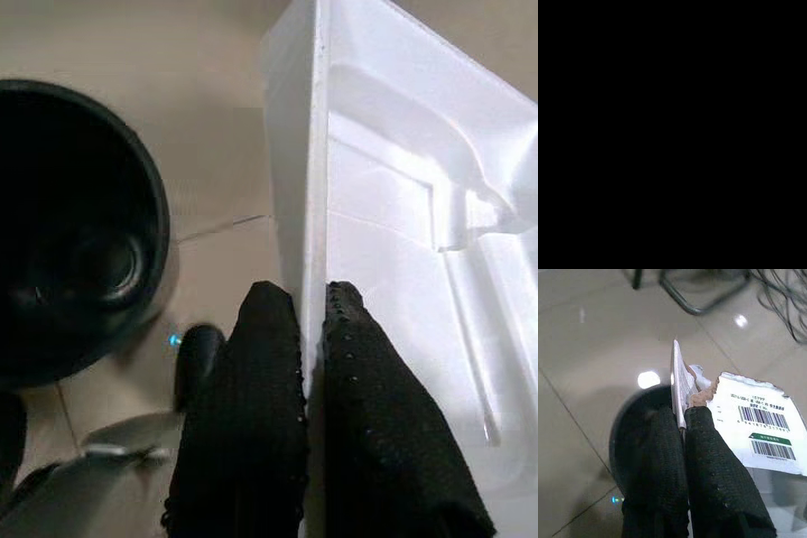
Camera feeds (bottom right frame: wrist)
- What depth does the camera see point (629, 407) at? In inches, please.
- 15.7 inches.
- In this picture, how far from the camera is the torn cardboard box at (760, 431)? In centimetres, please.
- 13.6 centimetres.
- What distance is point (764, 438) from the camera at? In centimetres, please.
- 13.3 centimetres.
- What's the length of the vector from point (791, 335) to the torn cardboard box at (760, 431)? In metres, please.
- 0.956 metres.
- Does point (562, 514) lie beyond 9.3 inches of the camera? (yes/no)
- Yes.
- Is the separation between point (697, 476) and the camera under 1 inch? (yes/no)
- No.
